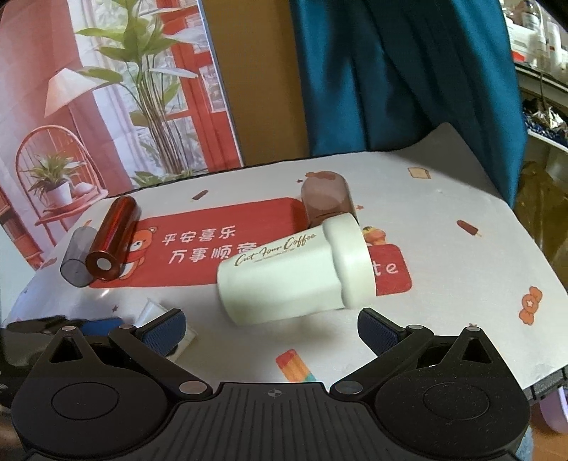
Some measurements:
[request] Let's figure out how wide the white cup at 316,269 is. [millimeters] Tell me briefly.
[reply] Close to 71 mm.
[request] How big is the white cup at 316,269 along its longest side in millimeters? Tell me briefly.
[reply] I'd say 130 mm.
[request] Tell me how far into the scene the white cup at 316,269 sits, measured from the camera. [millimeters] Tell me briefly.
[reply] I'd estimate 212 mm.
